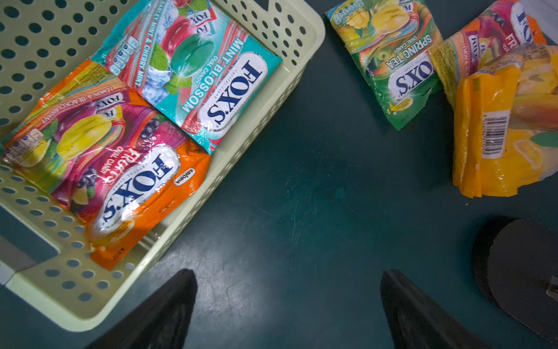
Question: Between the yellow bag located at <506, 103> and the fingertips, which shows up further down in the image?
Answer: In the image, the fingertips appear further down.

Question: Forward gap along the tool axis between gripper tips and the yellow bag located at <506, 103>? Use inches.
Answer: Around 6.0 in to go.

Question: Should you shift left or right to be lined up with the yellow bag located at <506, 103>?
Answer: Right.

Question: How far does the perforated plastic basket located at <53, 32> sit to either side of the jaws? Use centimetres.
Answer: Estimate: 21.2 cm to the left.

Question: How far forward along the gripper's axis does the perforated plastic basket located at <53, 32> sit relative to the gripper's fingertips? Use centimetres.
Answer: 14.6 cm from the fingertips.

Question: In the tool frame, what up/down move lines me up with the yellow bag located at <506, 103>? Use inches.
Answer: It's 2.2 in up in the gripper's frame.

